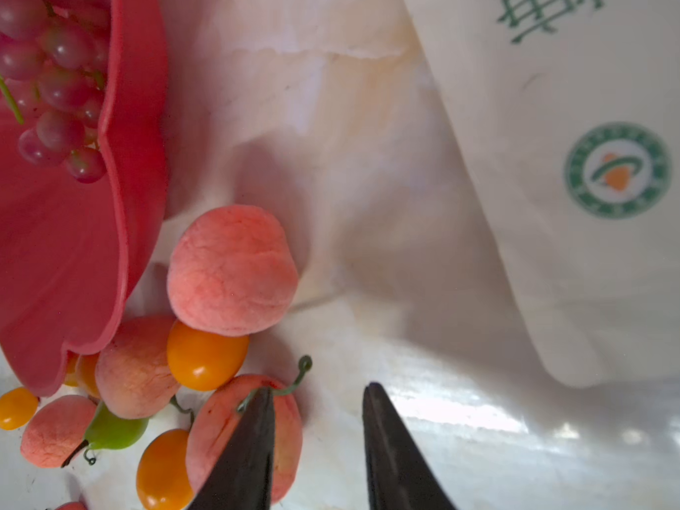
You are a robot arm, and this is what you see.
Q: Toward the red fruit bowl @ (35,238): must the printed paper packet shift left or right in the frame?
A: left
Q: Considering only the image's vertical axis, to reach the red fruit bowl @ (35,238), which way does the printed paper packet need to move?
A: down
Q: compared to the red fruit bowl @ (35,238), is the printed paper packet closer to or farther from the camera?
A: closer
